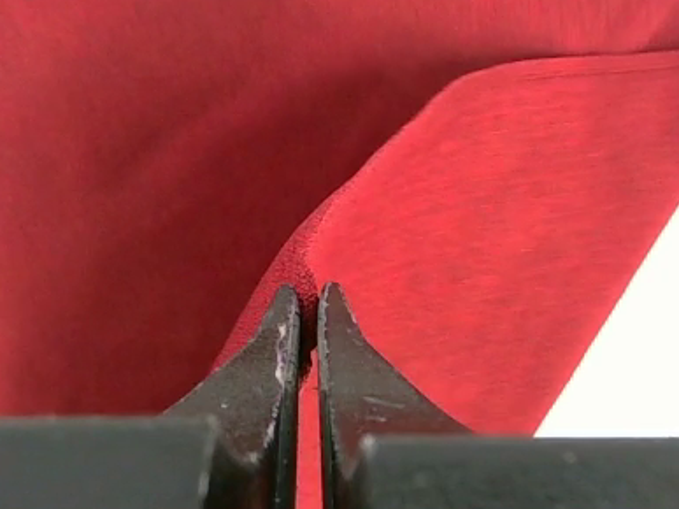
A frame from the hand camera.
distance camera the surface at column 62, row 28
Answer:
9.4 inches.
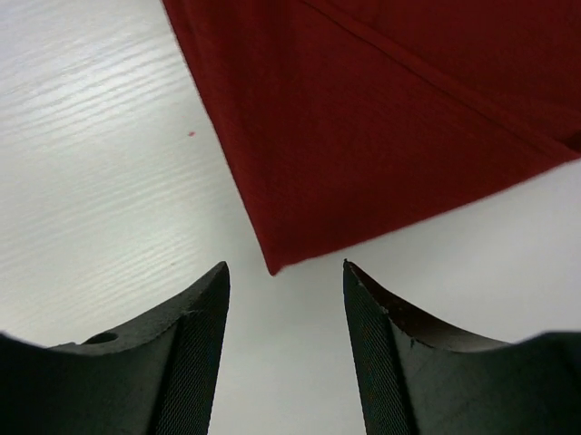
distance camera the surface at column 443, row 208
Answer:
9.6 inches.
